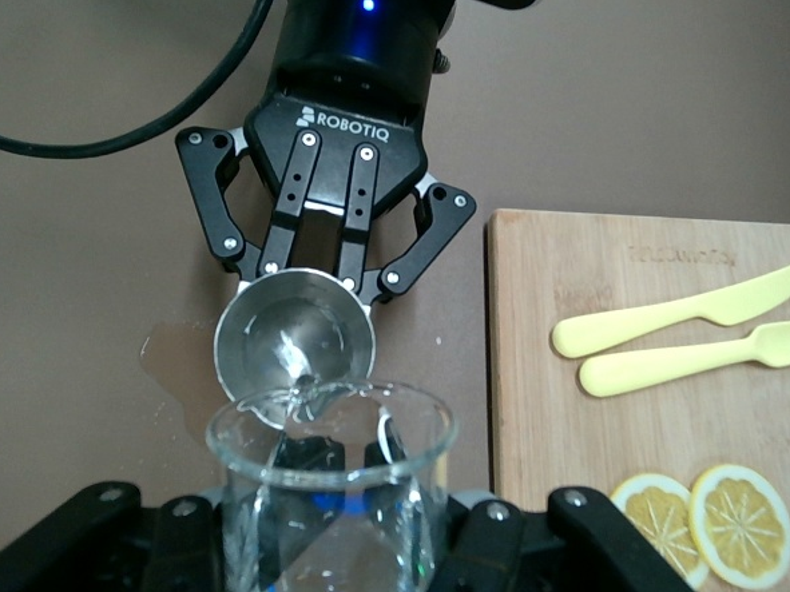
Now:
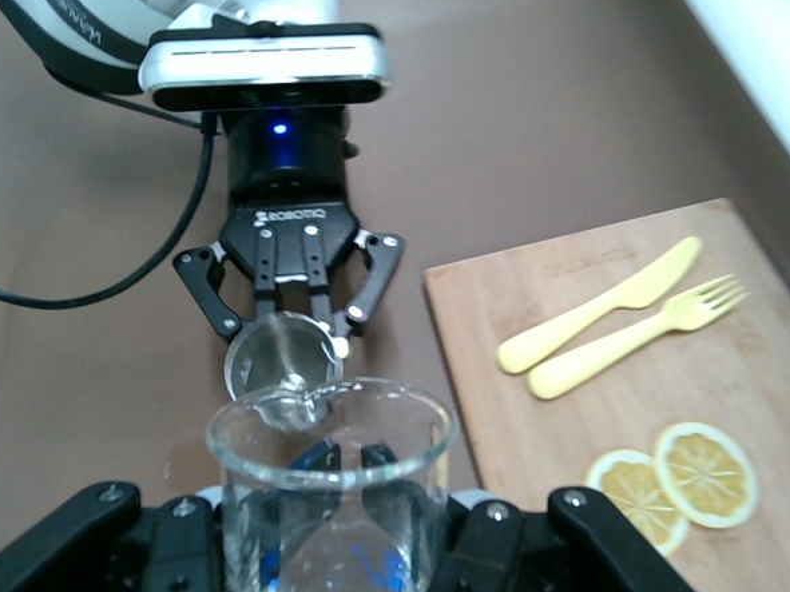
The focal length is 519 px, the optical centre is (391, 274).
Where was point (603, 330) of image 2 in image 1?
[677, 338]
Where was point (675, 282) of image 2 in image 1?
[771, 308]
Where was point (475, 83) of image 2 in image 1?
[606, 4]
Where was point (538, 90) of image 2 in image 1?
[676, 35]
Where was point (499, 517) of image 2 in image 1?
on the gripper
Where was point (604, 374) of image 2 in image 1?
[663, 387]
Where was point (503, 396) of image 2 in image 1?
[546, 378]
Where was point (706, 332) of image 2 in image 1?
[787, 373]
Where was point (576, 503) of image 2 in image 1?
on the gripper
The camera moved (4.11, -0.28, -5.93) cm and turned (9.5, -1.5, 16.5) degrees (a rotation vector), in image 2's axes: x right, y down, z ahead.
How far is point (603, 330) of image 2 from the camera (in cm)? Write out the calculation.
In image 1: (677, 338)
Lens distortion: small
Without the rotation = (677, 338) rotated by (-9.5, 1.5, -16.5) degrees = (720, 338)
Shift in x = 720 - 603 = 117 px
Pixels from centre = 720 - 391 = 329 px
Depth = (focal length * move right - pixels from centre * move ahead) / shift = (519 * 4.11 - 329 * (-5.93)) / 117 = (2133.09 - (-1950.97)) / 117 = 4084.06 / 117 = 34.9 cm
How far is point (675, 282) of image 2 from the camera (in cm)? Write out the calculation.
In image 1: (771, 308)
Lens distortion: small
Without the rotation = (771, 308) rotated by (-9.5, 1.5, -16.5) degrees = (801, 281)
Shift in x = 801 - 675 = 126 px
Pixels from centre = 801 - 391 = 410 px
Depth = (focal length * move right - pixels from centre * move ahead) / shift = (519 * 4.11 - 410 * (-5.93)) / 126 = (2133.09 - (-2431.3)) / 126 = 4564.39 / 126 = 36.2 cm
